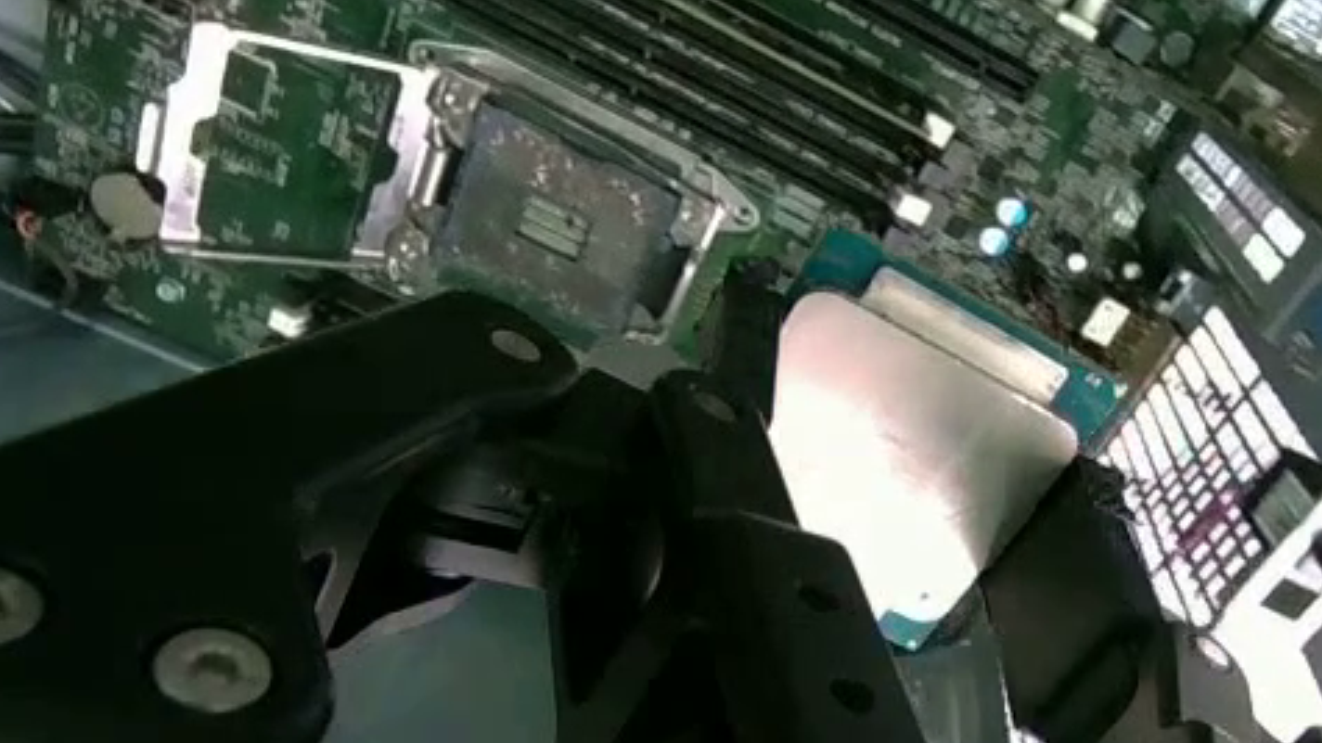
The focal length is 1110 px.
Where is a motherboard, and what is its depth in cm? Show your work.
Location: (569, 76)
Opposite edges: (43, 104), (1189, 104)
Size in pixels = 1189 − 43 = 1146 px
Real size ≈ 31.8 cm
Distance from the camera = focal length × real size / size in pixels = 1110 × 31.8 / 1146 = 30.8 cm
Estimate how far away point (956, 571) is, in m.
0.157
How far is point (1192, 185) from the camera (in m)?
0.277
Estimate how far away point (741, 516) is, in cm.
9.1
